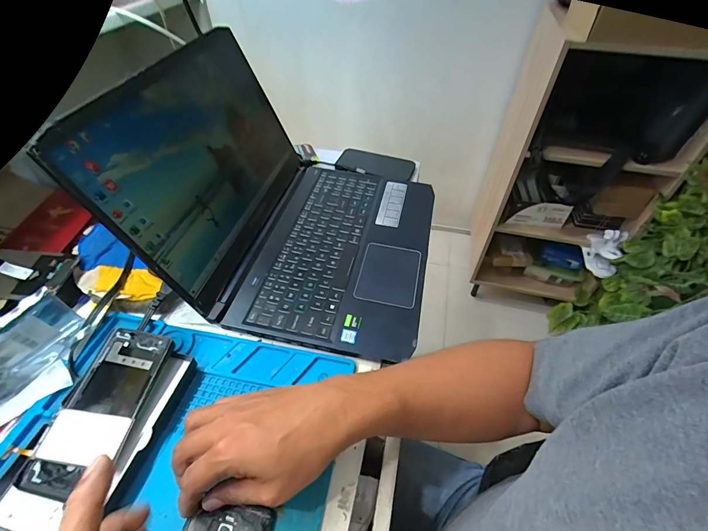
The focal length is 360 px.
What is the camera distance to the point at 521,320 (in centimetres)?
139.7

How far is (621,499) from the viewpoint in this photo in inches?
7.56

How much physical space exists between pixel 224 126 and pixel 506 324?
128.0 cm

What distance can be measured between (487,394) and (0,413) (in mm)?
487

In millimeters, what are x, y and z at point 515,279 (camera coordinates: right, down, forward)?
(595, 53, 1316)

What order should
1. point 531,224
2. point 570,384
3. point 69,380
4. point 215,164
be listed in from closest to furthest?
point 570,384 → point 69,380 → point 215,164 → point 531,224

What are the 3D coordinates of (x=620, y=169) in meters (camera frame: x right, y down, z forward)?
(0.671, -0.242, 0.901)

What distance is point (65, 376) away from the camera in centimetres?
39.6

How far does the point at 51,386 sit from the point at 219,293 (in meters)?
0.195

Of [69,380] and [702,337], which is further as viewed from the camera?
[69,380]

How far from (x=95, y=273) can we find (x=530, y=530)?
0.546m

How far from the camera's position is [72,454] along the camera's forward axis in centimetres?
32.9

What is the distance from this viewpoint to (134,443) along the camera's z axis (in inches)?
13.56

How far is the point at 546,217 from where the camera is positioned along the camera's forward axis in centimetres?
110.7

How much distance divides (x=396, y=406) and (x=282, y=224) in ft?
1.182

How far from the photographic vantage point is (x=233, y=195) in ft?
1.682

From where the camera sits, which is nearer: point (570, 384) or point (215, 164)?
point (570, 384)

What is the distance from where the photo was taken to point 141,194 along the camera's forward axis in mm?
384

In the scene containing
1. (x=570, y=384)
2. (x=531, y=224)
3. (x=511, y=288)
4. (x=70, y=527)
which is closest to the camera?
(x=70, y=527)

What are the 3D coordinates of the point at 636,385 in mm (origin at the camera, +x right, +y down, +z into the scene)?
(177, 75, 224)

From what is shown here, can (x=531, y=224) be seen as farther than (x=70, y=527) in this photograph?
Yes

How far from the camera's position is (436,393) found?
325 millimetres

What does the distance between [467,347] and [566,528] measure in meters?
0.170
